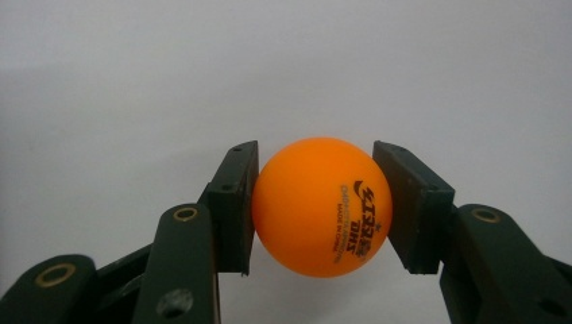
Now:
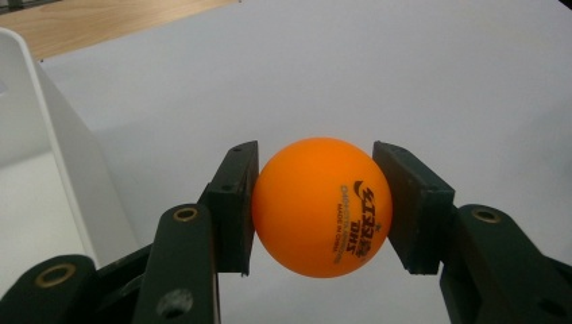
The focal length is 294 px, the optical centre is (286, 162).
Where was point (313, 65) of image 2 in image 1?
[325, 14]
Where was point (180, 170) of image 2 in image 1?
[103, 136]
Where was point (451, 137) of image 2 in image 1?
[524, 127]
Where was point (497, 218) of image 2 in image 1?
on the gripper
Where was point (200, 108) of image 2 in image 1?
[154, 55]
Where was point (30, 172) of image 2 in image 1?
out of view
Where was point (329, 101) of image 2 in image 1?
[343, 62]
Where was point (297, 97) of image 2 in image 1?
[296, 53]
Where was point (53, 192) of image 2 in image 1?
out of view
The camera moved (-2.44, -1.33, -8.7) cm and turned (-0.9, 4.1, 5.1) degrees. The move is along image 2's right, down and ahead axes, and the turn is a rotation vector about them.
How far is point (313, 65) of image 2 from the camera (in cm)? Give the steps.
Match in image 1: (325, 14)
Lens distortion: small
Without the rotation = (325, 14) rotated by (0.9, -4.1, -5.1) degrees = (291, 7)
Shift in y = 7 − 65 = -58 px
Pixels from centre = 7 − 162 = -155 px
Depth = (focal length × move down − pixels from centre × move ahead) ÷ shift = (294 × (-1.33) − (-155) × (-8.7)) ÷ (-58) = (-391.02 − 1348.5) ÷ (-58) = -1739.52 ÷ (-58) = 30.0 cm
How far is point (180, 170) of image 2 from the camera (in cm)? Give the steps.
Match in image 1: (103, 136)
Lens distortion: small
Without the rotation = (103, 136) rotated by (0.9, -4.1, -5.1) degrees = (70, 148)
Shift in x = 70 − 180 = -110 px
Pixels from centre = 70 − 286 = -216 px
Depth = (focal length × move right − pixels from centre × move ahead) ÷ shift = (294 × (-2.44) − (-216) × (-8.7)) ÷ (-110) = (-717.36 − 1879.2) ÷ (-110) = -2596.56 ÷ (-110) = 23.6 cm
